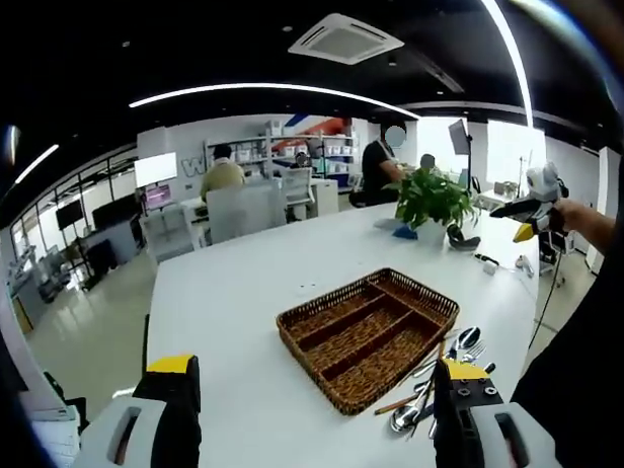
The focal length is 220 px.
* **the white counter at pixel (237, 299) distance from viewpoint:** 56.3 centimeters
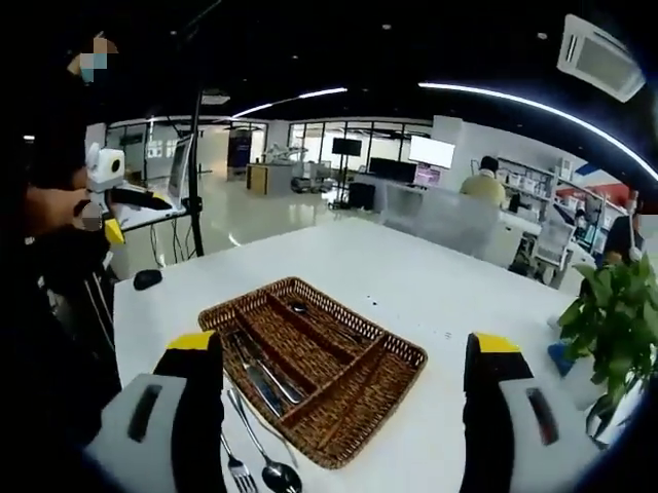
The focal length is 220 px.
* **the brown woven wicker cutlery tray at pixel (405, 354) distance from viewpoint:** 34.8 centimeters
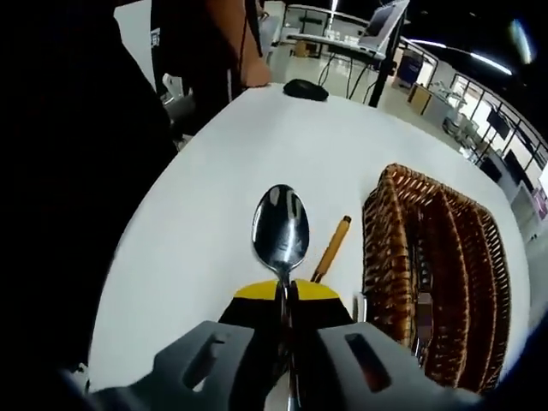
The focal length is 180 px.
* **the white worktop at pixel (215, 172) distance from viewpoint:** 17.9 centimeters
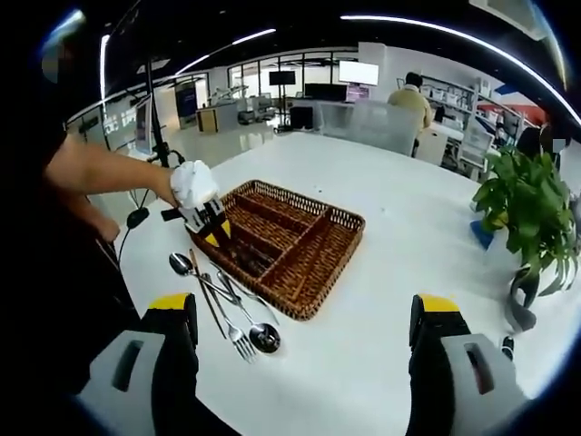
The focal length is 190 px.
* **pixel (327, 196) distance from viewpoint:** 57.9 centimeters
